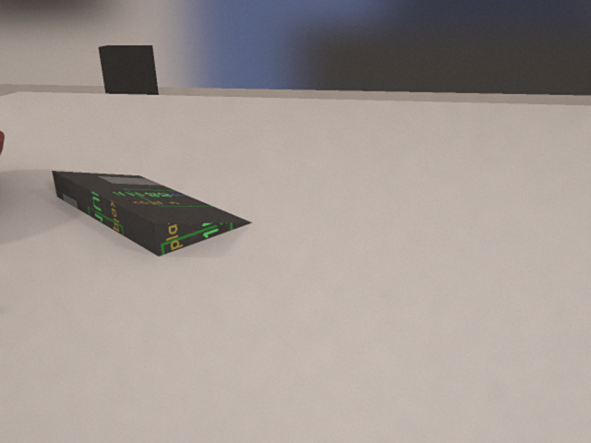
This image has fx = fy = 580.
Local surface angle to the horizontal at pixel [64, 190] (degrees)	90°
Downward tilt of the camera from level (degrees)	22°
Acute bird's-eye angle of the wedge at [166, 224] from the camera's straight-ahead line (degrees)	42°
